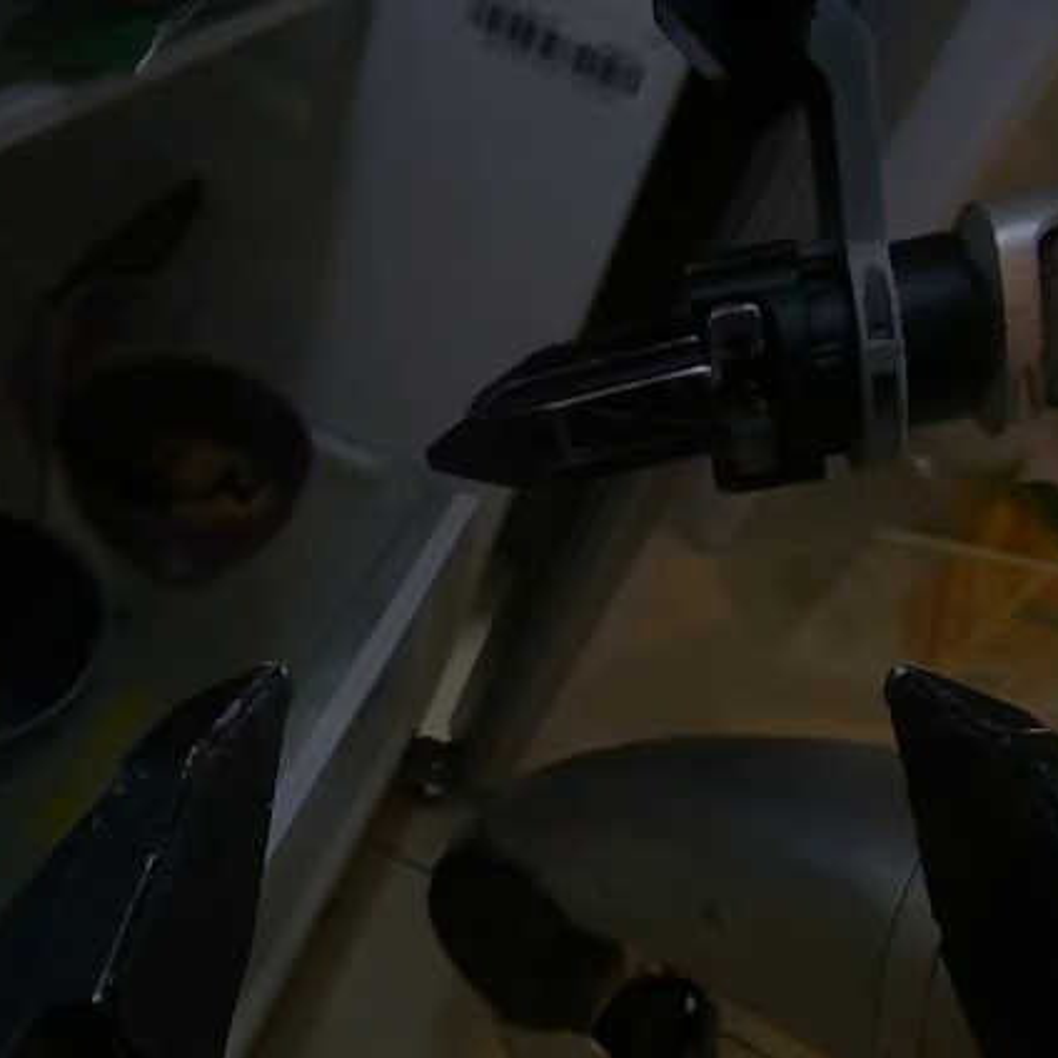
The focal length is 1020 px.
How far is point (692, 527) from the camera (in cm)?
51.0
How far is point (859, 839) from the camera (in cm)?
30.5
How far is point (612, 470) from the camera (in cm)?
26.6
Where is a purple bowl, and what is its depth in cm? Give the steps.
Location: (185, 455)
Opposite edges: (86, 515), (289, 402)
Apparent size = √((289 − 86)² + (515 − 402)²) = 232 px
Physical size ≈ 9.6 cm
Depth = focal length × physical size ÷ apparent size = 1020 × 9.6 ÷ 232 = 42.2 cm
